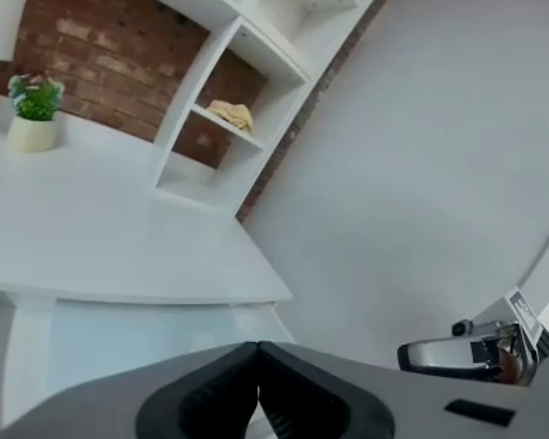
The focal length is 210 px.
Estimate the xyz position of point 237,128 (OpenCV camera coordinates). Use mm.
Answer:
(-99, -252, 562)

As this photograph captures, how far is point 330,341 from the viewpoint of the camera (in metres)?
0.70

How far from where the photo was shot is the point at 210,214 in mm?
623

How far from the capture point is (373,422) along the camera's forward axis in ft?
0.13

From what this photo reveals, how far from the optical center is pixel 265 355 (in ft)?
0.30

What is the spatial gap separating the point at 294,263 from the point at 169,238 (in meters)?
0.59

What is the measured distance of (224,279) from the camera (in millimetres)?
397

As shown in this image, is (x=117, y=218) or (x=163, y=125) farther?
(x=163, y=125)

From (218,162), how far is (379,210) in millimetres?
673

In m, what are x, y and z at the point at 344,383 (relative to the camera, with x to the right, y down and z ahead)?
(0.026, 0.058, 0.063)

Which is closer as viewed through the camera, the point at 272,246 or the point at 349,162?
the point at 349,162

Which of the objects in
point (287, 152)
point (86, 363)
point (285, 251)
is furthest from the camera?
point (287, 152)

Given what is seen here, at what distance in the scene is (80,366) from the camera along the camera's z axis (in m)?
0.16

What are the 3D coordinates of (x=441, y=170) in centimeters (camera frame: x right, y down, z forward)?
(52.8, -16.1, 58.6)

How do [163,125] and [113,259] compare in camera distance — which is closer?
[113,259]

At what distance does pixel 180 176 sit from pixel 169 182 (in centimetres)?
11.2

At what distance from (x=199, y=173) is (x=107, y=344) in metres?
0.69

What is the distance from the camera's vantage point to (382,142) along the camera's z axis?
0.75 metres

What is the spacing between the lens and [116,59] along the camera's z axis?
0.49 metres

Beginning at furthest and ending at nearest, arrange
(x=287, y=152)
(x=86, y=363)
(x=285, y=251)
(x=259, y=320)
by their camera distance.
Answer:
(x=287, y=152)
(x=285, y=251)
(x=259, y=320)
(x=86, y=363)

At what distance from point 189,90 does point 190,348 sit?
0.58 metres

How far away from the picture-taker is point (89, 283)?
0.21 metres

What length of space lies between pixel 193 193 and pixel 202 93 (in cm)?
39.8
